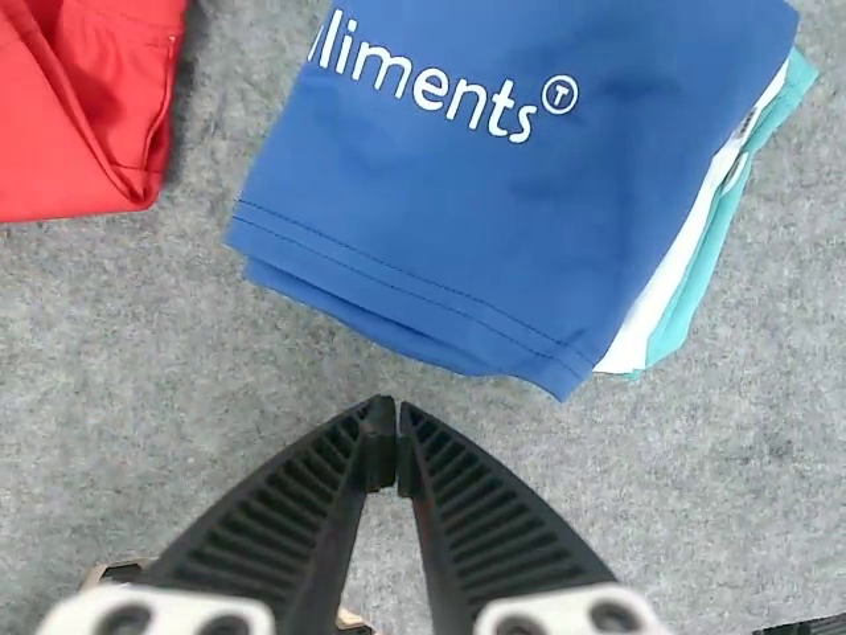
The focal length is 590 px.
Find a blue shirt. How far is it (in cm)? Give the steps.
Position in the image: (529, 199)
Endpoints: (312, 41), (725, 242)
Apparent size = √((725 - 312)² + (242 - 41)²) = 459 px
True size ≈ 17.5 cm
Depth = focal length × true size / apparent size = 590 × 17.5 / 459 = 22.5 cm
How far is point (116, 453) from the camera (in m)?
0.26
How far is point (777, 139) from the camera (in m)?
0.27
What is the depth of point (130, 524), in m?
0.26
